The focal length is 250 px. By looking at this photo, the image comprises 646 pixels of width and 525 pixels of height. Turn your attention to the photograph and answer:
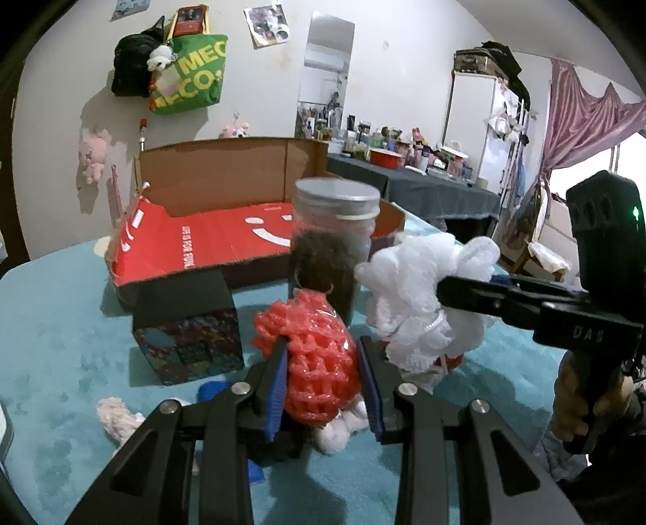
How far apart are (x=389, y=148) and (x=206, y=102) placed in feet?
3.373

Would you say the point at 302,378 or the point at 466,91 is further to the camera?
the point at 466,91

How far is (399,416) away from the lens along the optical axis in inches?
2.81

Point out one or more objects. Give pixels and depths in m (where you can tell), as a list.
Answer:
- teal blanket [61, 343]
- red foam net [313, 355]
- open cardboard box [226, 226]: 0.366 m

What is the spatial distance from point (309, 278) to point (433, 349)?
0.296ft

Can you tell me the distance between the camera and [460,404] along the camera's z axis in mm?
160

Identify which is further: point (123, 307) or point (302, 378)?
point (123, 307)

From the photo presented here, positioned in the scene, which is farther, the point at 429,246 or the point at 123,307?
the point at 123,307

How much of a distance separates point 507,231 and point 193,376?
2.769m

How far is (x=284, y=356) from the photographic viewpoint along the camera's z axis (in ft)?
0.347

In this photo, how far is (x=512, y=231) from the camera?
6.258ft

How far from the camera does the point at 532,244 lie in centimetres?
156.5

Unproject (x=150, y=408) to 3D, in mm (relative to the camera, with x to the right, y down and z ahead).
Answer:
(-122, 90, 125)

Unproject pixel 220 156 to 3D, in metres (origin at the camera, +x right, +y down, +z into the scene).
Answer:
(-0.183, -0.219, 0.372)

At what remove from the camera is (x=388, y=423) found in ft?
0.226

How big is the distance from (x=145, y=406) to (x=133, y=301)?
0.110 meters

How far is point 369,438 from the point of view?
13.7 cm

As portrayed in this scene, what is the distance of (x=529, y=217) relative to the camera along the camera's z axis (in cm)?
154.1
